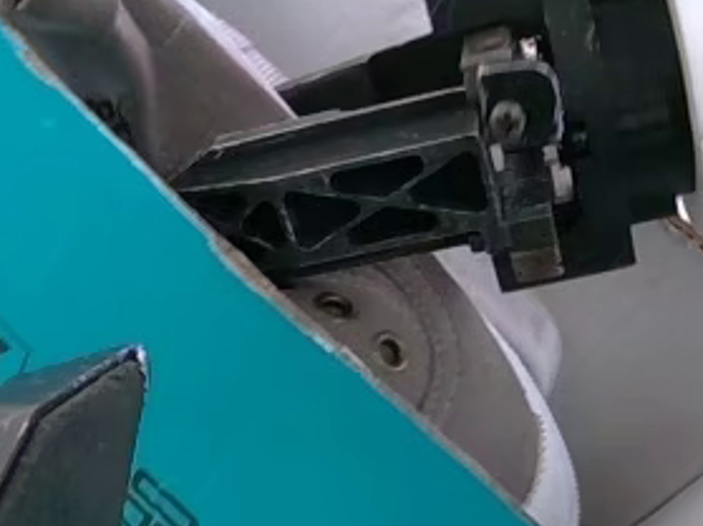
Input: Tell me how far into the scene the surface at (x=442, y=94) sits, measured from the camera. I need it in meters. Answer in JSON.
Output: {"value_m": 0.166}
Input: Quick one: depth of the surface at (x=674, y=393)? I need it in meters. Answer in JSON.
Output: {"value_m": 0.258}
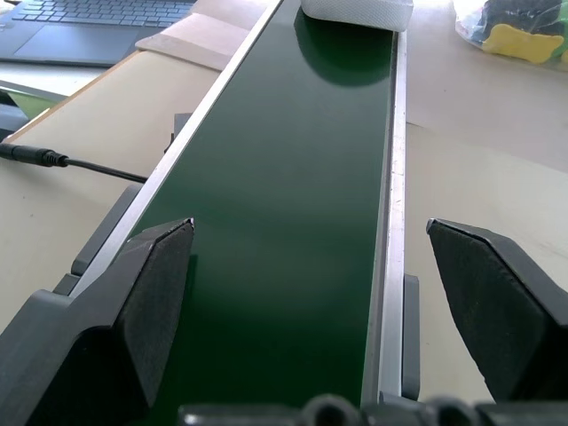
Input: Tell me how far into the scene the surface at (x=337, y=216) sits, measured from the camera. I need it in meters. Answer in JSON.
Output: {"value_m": 0.119}
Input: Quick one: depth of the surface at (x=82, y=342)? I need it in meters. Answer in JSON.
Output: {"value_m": 0.056}
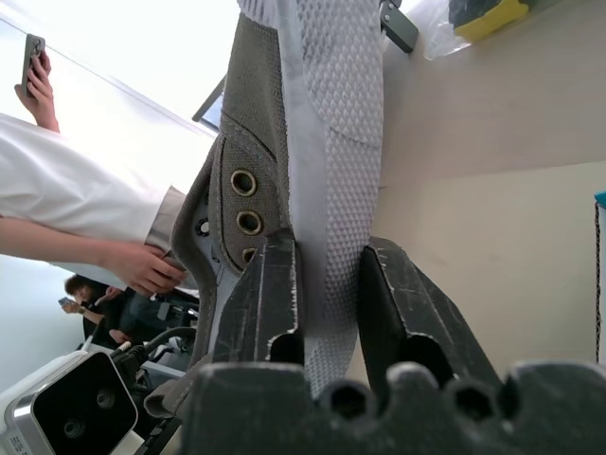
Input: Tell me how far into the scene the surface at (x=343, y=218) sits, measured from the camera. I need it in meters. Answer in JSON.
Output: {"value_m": 0.081}
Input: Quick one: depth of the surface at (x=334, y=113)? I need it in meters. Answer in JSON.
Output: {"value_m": 0.076}
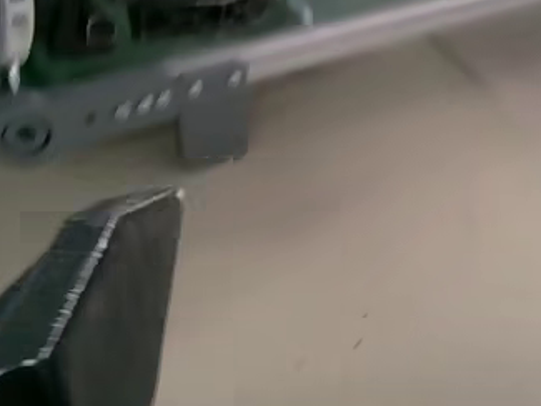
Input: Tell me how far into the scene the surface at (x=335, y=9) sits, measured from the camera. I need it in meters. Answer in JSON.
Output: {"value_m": 0.380}
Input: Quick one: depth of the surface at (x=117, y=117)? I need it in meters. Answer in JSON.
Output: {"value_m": 0.322}
